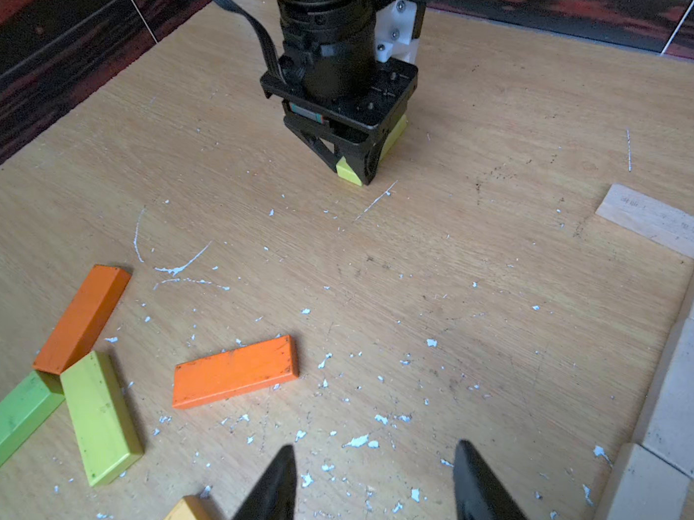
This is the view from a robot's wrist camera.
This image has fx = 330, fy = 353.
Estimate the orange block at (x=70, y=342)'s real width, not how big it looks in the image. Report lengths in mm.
Roughly 34 mm
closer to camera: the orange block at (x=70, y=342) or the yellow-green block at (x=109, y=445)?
The yellow-green block
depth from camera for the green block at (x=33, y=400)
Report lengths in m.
Roughly 0.25 m
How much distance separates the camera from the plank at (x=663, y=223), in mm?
Roughly 256 mm
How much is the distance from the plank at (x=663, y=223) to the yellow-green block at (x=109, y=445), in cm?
Roughly 43 cm
